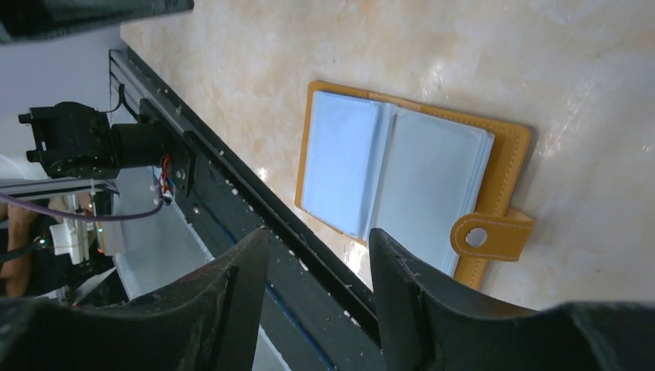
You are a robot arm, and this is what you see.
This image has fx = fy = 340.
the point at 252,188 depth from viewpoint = 14.2 in
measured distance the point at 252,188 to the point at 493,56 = 10.5 in
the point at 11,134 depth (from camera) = 14.1 in
